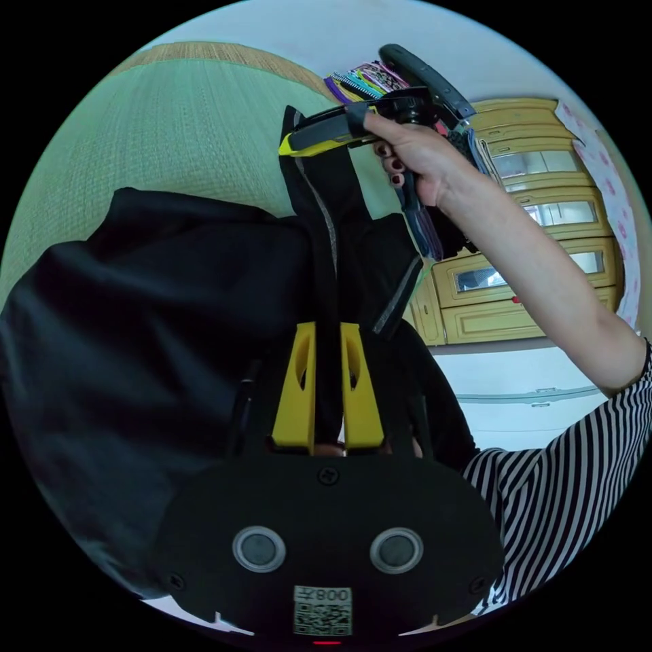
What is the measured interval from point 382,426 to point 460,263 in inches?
67.04

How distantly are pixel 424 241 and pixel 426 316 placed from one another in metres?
1.214

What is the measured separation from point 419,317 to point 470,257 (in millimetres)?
736

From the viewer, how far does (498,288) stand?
3.814 ft

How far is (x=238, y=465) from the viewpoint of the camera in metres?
0.047

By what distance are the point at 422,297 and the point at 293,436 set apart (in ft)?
5.955

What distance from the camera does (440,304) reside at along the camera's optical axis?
5.075ft

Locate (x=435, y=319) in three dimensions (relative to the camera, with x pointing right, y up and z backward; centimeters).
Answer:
(100.2, 12.6, -164.5)

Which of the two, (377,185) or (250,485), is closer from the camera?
(250,485)

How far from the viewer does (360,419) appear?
0.070 m

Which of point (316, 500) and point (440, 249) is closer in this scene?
point (316, 500)

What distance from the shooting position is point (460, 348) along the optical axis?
1615 millimetres

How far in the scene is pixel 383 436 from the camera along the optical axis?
6.4 centimetres

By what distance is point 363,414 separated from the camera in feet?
0.234

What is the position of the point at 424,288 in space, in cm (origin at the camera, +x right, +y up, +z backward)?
(85.7, 39.8, -156.1)

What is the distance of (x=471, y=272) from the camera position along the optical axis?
1253mm

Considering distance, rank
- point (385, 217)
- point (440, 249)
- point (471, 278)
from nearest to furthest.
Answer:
point (385, 217), point (440, 249), point (471, 278)

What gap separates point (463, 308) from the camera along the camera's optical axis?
143.1 centimetres

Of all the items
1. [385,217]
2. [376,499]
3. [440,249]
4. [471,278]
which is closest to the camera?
[376,499]

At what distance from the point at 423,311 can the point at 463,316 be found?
1.254 feet

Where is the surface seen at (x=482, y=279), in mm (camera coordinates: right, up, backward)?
(1244, 432, -1218)

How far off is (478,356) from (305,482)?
2030 mm

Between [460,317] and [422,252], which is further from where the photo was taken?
[460,317]
